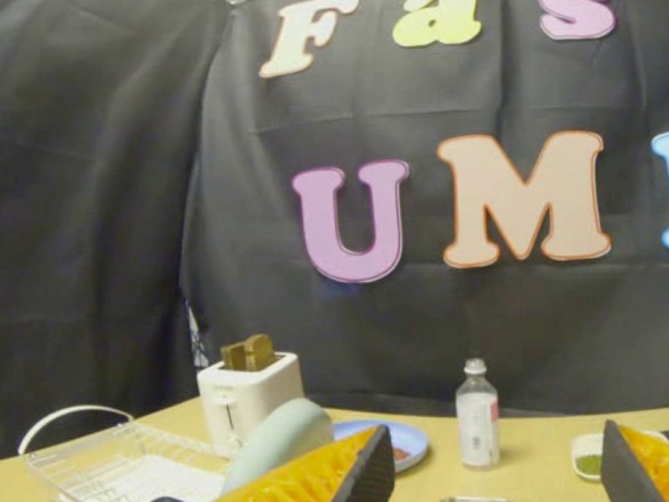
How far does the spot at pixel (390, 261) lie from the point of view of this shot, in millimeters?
1003 millimeters
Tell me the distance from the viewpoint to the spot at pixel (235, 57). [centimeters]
121.2 centimeters
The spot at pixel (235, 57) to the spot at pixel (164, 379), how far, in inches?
40.9 inches
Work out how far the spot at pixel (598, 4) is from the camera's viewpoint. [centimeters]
81.8 centimeters
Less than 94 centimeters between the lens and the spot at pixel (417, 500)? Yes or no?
Yes
